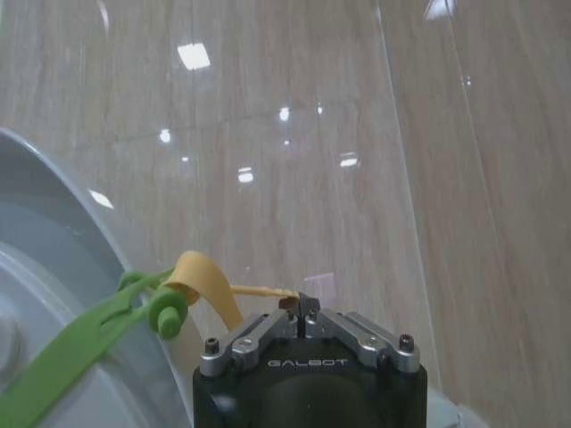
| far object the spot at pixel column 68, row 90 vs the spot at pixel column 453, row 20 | The spot at pixel column 68, row 90. |
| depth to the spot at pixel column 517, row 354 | 36.7 cm. |
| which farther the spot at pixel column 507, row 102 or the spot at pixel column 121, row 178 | The spot at pixel column 121, row 178. |
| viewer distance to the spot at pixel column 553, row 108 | 29.3 cm. |
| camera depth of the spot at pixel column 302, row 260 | 64.1 cm. |
